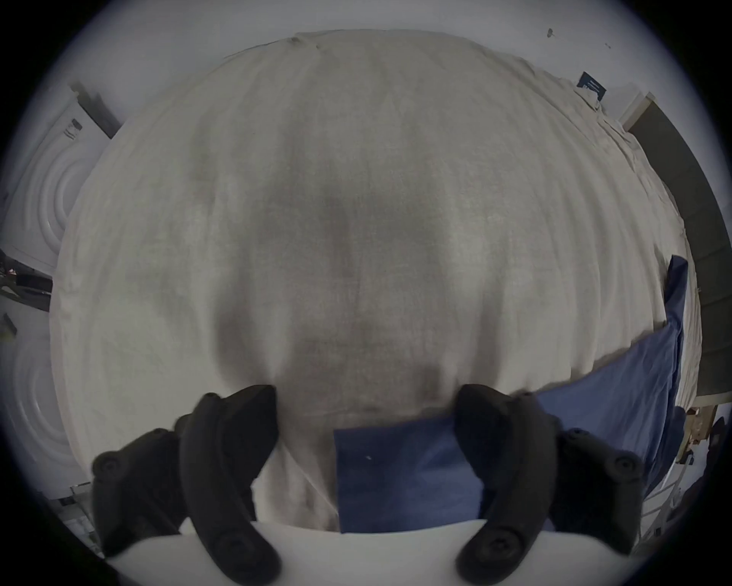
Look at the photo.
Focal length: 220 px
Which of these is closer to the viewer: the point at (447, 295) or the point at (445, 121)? point at (447, 295)
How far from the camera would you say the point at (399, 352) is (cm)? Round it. 10
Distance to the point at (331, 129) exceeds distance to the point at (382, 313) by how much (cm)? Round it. 3
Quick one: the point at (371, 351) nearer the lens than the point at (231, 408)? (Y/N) N
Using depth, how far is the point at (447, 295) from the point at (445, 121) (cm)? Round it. 14
